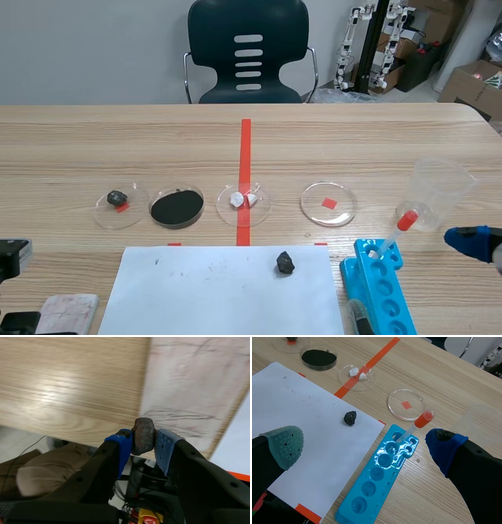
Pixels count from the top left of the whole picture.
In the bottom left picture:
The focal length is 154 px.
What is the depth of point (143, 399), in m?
0.12
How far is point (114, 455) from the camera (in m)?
0.11
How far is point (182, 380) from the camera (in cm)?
10.6
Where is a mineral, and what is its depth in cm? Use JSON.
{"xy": [144, 435], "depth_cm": 14.1}
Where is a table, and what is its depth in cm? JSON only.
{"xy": [59, 384], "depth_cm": 13.4}
